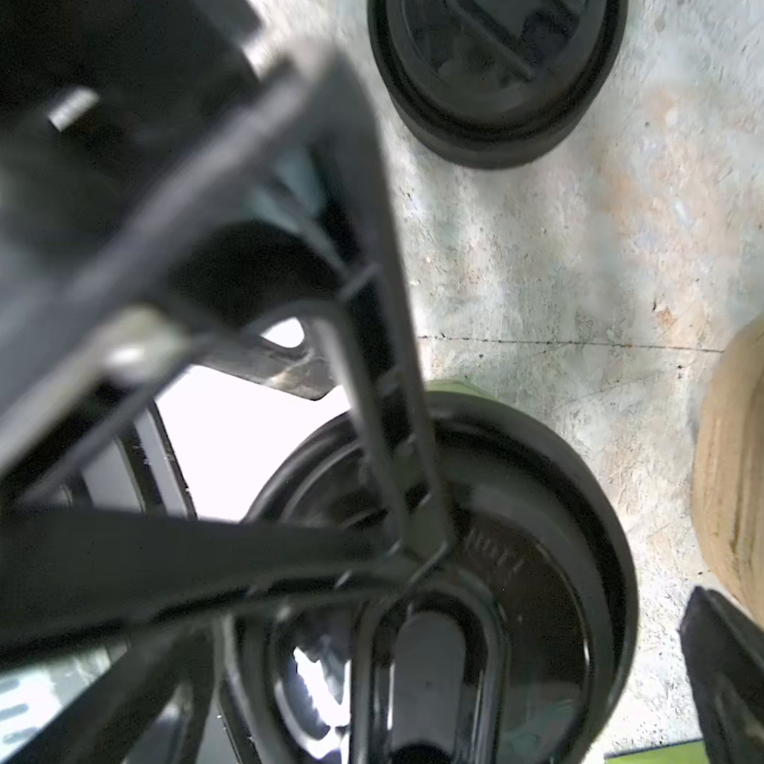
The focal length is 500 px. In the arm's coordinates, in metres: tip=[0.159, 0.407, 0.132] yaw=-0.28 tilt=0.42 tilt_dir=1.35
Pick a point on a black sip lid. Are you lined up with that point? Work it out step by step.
Black sip lid: at (534, 560)
Going straight down, the gripper lands at: (443, 621)
Offset right in the image ≈ 0.018 m
Offset up in the image ≈ 0.010 m
Image right, in the arm's axes = (cos(yaw), sin(yaw)) = (cos(-0.28), sin(-0.28)) = (0.961, -0.276)
Image up, in the arm's axes = (-sin(yaw), cos(yaw)) = (0.276, 0.961)
Move = offset right × image right + offset up × image up = 0.018 × (0.961, -0.276) + 0.010 × (0.276, 0.961) = (0.020, 0.005) m
New position = tip + move = (0.159, 0.407) + (0.020, 0.005) = (0.179, 0.412) m
Distance to move = √(0.020² + 0.005²) = 0.021 m
Lined up (within 0.02 m)? 0.021 ≥ 0.02, so no
